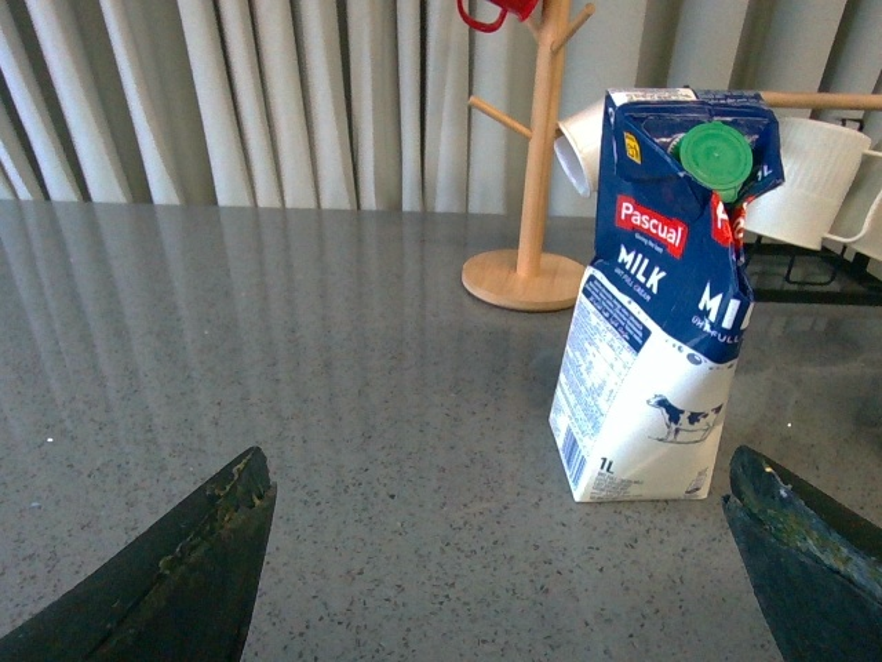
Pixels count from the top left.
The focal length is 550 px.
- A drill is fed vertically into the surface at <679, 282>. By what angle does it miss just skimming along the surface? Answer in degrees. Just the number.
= 2
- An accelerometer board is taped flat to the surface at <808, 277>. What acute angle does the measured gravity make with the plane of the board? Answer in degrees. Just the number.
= 84
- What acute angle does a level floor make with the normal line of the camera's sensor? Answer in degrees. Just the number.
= 28
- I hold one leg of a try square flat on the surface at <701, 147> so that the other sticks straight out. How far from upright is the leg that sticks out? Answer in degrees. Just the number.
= 42
